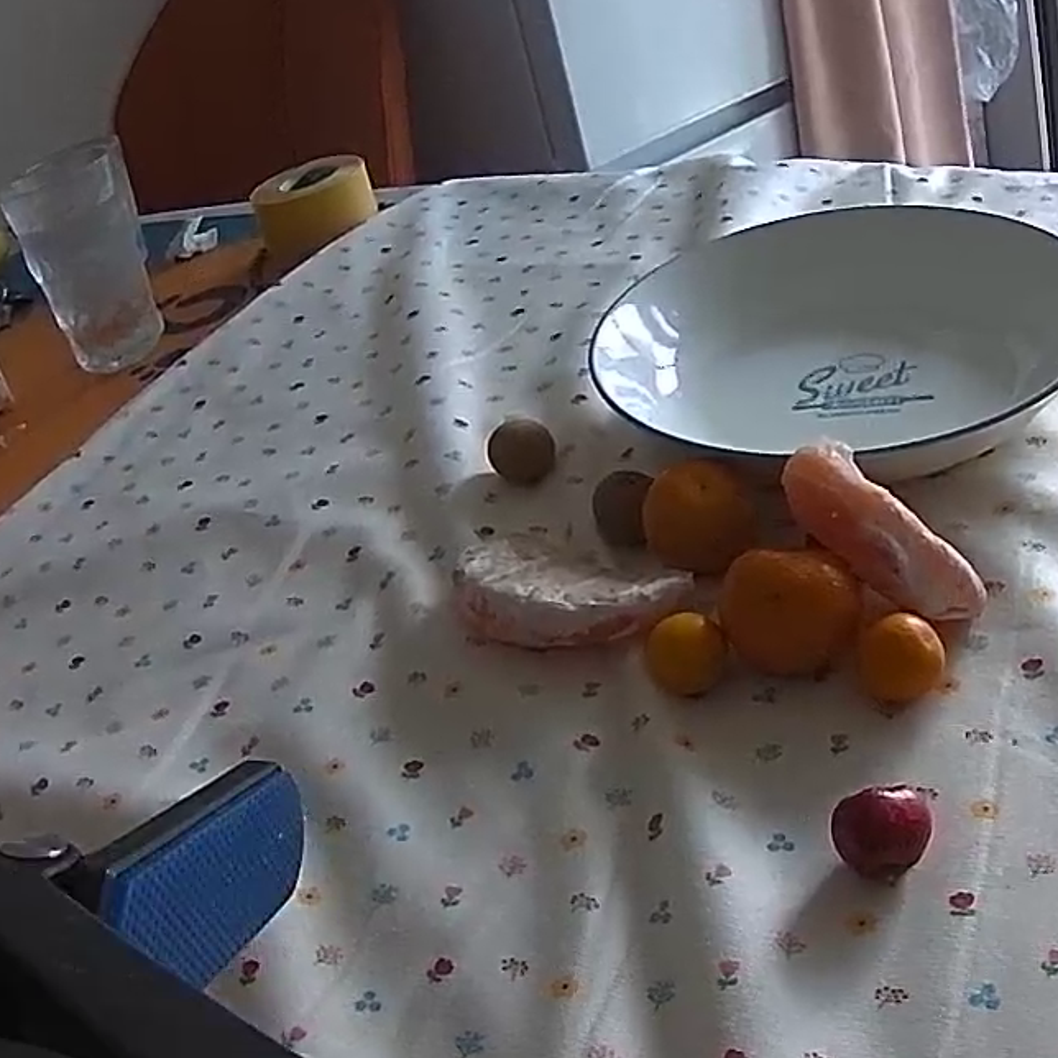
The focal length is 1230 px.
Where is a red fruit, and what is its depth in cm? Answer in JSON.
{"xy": [884, 830], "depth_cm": 29.2}
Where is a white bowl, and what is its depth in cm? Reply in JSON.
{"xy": [912, 334], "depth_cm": 51.6}
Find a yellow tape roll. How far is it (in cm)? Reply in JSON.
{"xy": [319, 199], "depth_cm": 74.4}
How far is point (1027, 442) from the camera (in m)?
0.447
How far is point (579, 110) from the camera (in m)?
1.238
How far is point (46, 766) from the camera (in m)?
0.384
